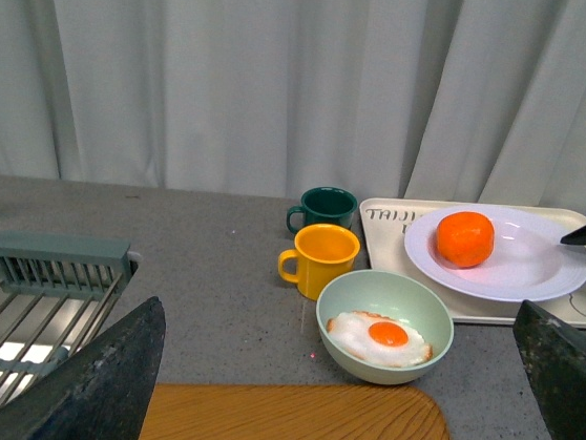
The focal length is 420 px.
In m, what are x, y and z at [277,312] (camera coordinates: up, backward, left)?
(-0.107, -0.481, 0.018)

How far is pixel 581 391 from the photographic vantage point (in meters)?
0.07

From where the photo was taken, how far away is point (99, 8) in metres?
0.58

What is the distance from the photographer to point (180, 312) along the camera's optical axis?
47.4 centimetres

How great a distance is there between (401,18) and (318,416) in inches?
19.24

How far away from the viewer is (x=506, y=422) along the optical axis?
0.37 metres

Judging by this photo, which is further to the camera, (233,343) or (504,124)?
(504,124)

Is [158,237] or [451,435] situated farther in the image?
[158,237]

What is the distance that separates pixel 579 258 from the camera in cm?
53.1

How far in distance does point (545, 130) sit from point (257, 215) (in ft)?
1.47

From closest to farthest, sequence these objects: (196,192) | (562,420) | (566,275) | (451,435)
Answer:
(562,420) < (451,435) < (566,275) < (196,192)

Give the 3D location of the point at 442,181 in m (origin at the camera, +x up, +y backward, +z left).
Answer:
(0.063, -0.679, -0.243)

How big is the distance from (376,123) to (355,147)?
4.9cm

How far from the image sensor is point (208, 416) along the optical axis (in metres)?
0.35

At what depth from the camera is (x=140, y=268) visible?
1.790ft

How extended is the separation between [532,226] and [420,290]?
0.30 meters

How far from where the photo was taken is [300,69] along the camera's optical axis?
0.62m

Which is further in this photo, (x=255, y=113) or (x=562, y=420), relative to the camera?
(x=255, y=113)

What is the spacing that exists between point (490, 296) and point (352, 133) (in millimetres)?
312

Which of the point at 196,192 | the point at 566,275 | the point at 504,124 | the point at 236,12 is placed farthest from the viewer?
the point at 196,192

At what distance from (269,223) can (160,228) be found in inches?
6.45

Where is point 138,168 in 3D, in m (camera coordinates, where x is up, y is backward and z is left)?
(0.087, -0.714, 0.262)

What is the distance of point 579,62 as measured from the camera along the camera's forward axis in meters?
0.56
